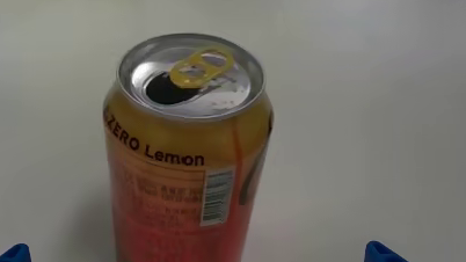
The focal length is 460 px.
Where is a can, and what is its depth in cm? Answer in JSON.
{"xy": [186, 140], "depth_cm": 15.7}
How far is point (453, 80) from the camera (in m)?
0.414
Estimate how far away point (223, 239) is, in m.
0.196
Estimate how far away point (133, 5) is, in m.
0.484
